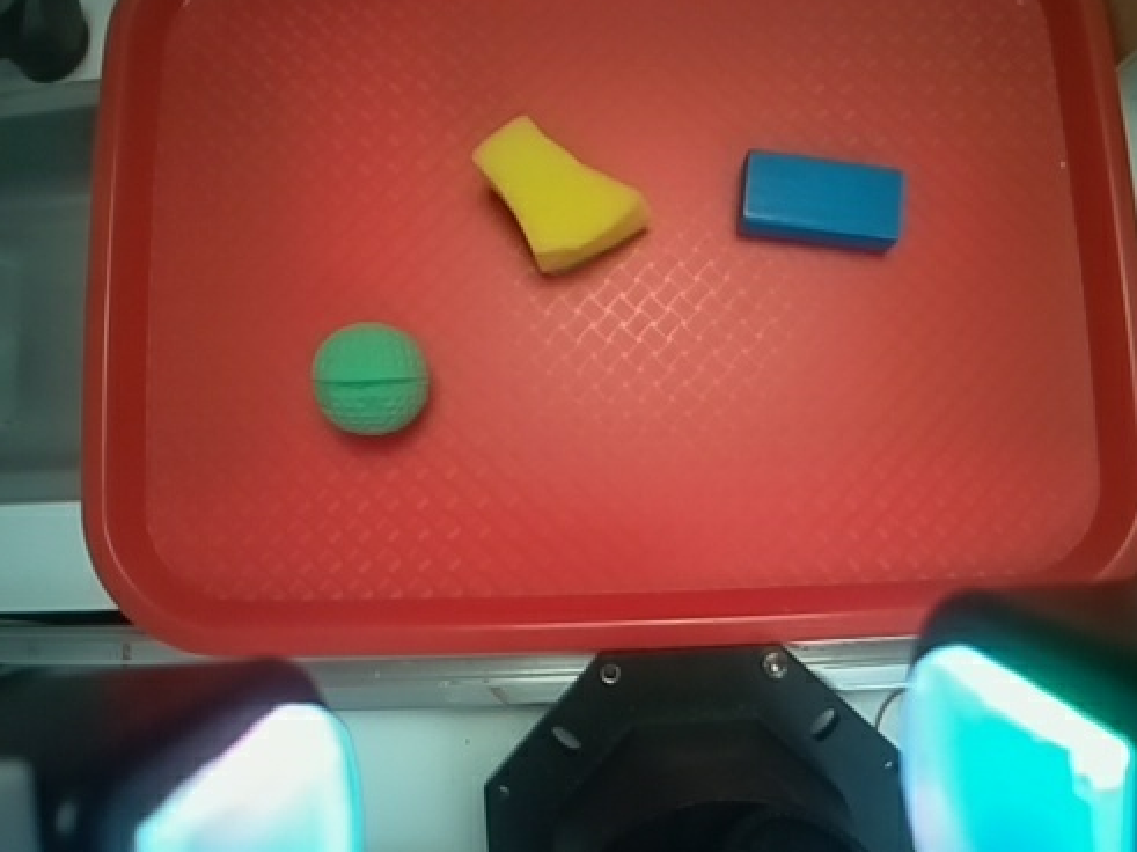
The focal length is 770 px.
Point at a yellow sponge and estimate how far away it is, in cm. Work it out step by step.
Location: (556, 193)
Opposite edges: (521, 117), (603, 254)
Size in the image = sqrt((603 - 521)**2 + (254 - 117)**2) = 160 px
Actual size ~ 5.5 cm
Distance from the camera = focal length * actual size / size in the image = 770 * 5.5 / 160 = 26.5 cm
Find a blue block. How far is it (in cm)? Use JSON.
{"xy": [820, 200], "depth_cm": 28.0}
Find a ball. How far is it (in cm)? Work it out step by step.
Location: (371, 380)
Opposite edges: (313, 380), (429, 380)
Size in the image = 429 - 313 = 116 px
Actual size ~ 3.7 cm
Distance from the camera = focal length * actual size / size in the image = 770 * 3.7 / 116 = 24.6 cm
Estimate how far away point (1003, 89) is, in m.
0.297
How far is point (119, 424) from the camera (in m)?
0.267
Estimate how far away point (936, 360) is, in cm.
28.7
